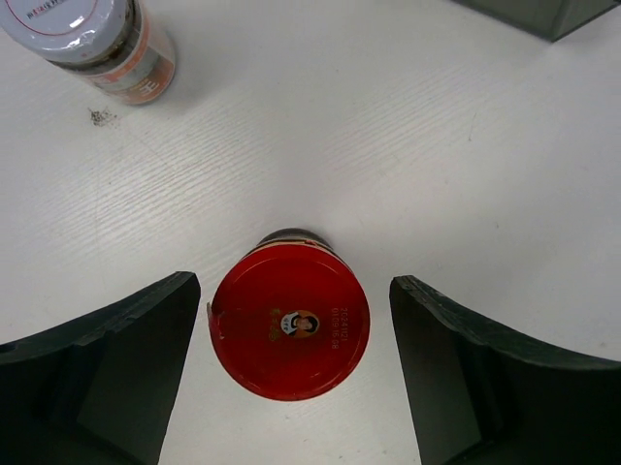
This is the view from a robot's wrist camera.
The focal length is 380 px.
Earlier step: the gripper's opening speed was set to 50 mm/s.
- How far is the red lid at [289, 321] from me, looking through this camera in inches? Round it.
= 6
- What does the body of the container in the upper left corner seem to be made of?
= It seems to be made of clear glass.
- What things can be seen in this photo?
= Two lidded jars, two black gripper fingers, and part of a dark box-like object
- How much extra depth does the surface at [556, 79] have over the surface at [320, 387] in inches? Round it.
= 5
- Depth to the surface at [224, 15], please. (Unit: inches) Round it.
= 11
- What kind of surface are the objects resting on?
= A plain whitish tabletop
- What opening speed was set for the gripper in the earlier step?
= The gripper's opening speed was set to 50 mm/s.
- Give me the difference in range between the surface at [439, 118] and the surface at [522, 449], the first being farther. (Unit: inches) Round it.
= 8
